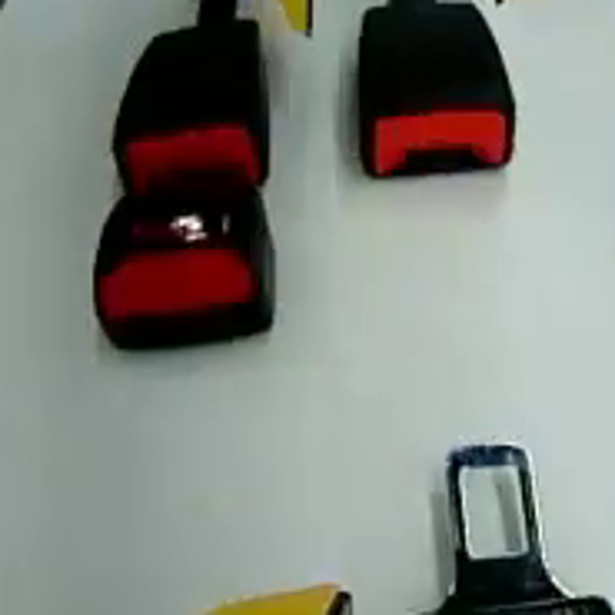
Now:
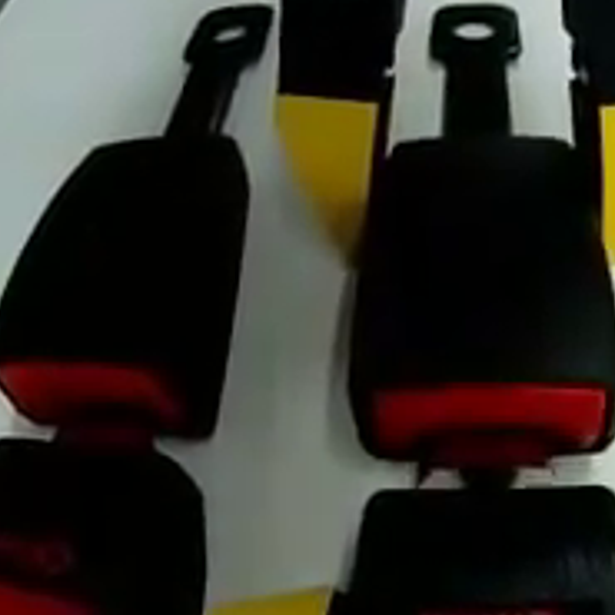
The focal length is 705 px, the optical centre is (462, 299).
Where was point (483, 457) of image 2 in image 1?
[442, 157]
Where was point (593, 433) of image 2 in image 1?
[498, 151]
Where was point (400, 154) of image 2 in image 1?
[367, 15]
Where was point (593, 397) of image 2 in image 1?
[496, 118]
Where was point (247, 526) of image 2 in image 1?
[297, 232]
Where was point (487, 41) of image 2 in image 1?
out of view
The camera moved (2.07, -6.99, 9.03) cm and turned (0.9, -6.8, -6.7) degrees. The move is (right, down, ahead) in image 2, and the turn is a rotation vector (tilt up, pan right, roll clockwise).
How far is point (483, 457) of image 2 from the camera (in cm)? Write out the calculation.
In image 1: (442, 157)
Lens distortion: small
Without the rotation = (442, 157) rotated by (-0.9, 6.8, 6.7) degrees = (542, 171)
Parallax in y = 171 - 457 = -286 px
Pixels from centre = 171 - 299 = -128 px
Depth = (focal length * move down - pixels from centre * move ahead) / parallax = (705 * (-6.99) - (-128) * 9.03) / (-286) = (-4927.95 - (-1155.84)) / (-286) = -3772.11 / (-286) = 13.2 cm
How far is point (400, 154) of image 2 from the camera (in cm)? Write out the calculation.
In image 1: (367, 15)
Lens distortion: too large to triangulate
Estimated depth: about 15.2 cm
